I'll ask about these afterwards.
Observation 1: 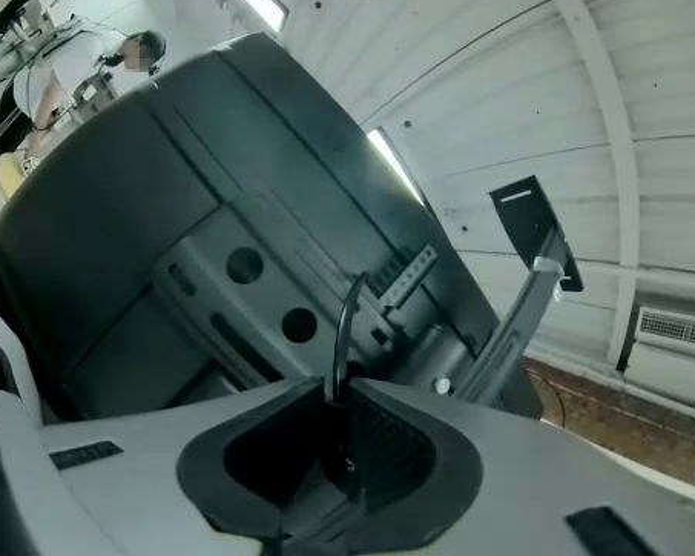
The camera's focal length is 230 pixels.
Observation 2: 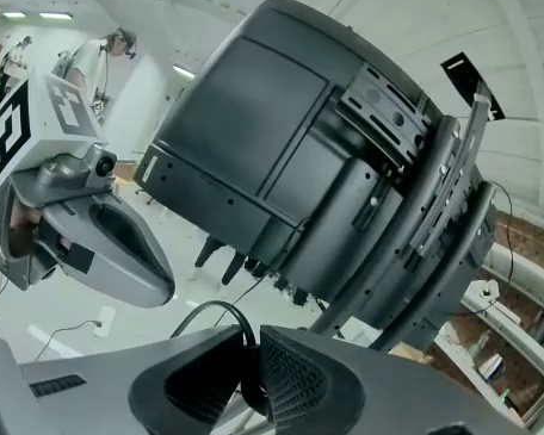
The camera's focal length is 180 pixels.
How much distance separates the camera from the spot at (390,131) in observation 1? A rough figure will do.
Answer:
That's 1.8 m.
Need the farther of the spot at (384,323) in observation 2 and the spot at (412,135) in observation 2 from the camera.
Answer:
The spot at (384,323) in observation 2 is further away.
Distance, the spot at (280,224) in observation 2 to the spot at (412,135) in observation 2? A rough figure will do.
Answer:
My estimate is 0.3 m.
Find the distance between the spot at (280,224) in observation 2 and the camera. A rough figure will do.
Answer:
0.4 m.
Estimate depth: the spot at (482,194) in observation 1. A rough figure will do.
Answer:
It's about 1.6 m away.
